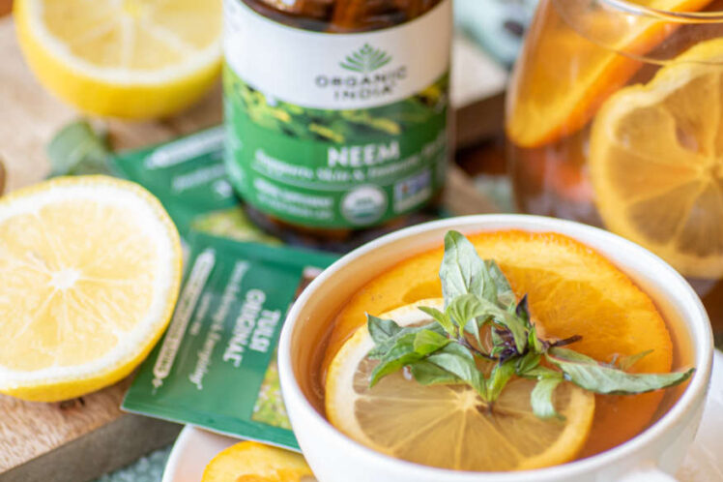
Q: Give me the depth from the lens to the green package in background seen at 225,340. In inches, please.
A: 18.6 inches
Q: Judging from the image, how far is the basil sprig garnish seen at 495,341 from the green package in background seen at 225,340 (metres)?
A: 0.120 metres
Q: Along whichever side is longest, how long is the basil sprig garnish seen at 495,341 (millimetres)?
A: 72 millimetres
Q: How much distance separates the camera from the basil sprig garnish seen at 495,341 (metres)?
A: 0.380 metres
